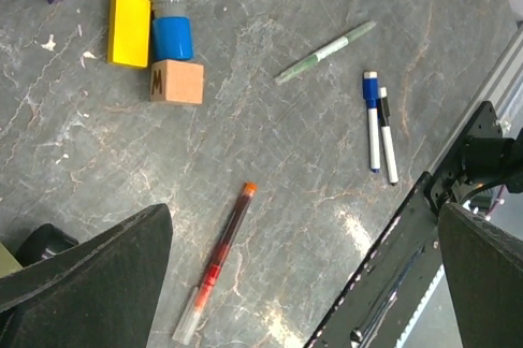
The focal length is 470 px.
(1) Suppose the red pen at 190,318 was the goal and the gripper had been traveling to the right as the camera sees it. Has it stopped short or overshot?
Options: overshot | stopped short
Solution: overshot
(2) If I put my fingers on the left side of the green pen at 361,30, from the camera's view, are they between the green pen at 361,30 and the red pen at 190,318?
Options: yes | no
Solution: yes
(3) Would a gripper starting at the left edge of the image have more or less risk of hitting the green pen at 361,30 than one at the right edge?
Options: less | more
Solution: less
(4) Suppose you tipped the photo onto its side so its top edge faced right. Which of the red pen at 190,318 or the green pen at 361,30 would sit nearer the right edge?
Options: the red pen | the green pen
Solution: the green pen
